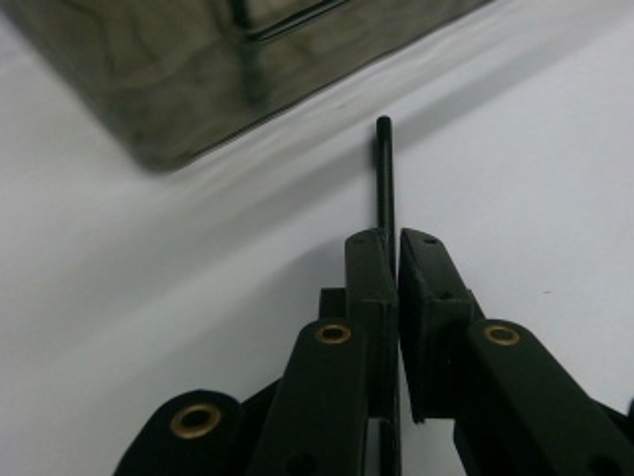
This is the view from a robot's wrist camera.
> What's the depth of pixel (389,209) in this frame? [cm] Tell me briefly.
It's about 12.2cm away.
> What's the depth to pixel (575,246)? [cm] Tell me briefly.
Its depth is about 11.6cm.
> depth from camera for pixel (80,20)
[cm] Tell me briefly.
Close to 7.8cm.
> the depth at pixel (621,244)? [cm] Tell me briefly.
Approximately 11.5cm.
> How far off is pixel (246,163) from whoever took this picture? [cm] Tell me briefly.
13.1cm or so.
> Tell me the distance from the viewpoint to pixel (54,167). [cm] Tell me briefly.
I'd estimate 13.3cm.
> the depth at pixel (452,80)? [cm] Tell me briefly.
Pixel (452,80) sits about 13.7cm away.
